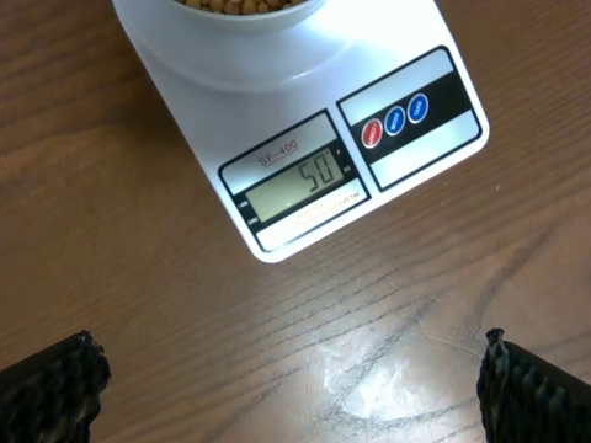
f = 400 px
Prompt: Is the scale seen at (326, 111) on the gripper's right or left side?
Response: Right

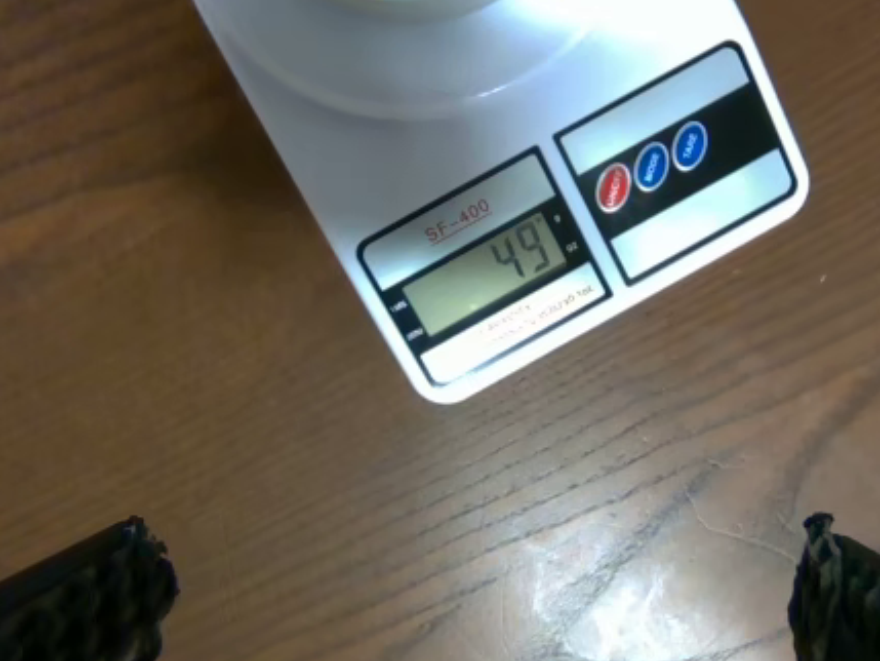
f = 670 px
Prompt: Is the scale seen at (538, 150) on the gripper's right or left side?
Response: Right

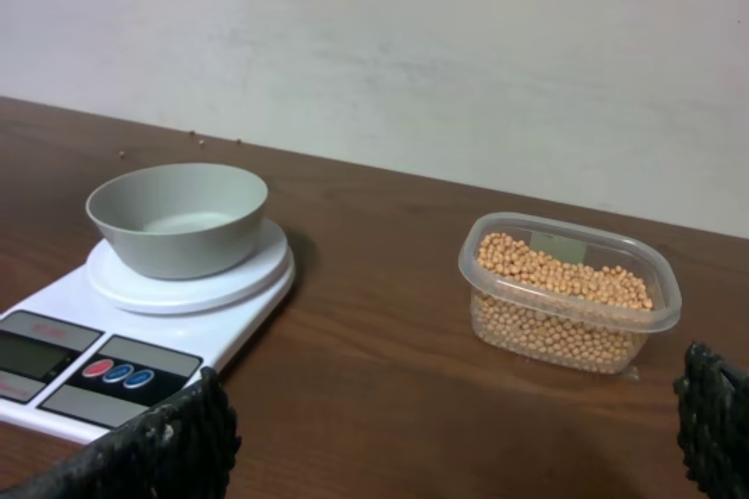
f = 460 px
Prompt: Is the scale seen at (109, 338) on the gripper's right or left side?
Response: Left

